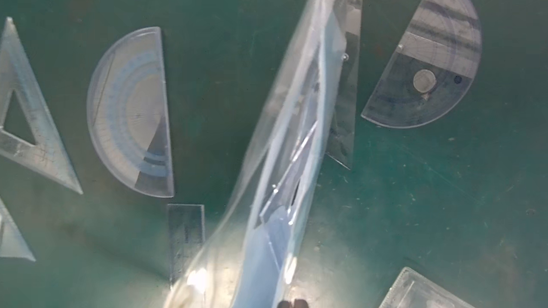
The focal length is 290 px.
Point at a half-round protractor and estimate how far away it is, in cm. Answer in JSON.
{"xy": [426, 80], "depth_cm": 17.6}
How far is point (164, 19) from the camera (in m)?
0.19
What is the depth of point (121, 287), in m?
0.21
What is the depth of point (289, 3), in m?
0.18
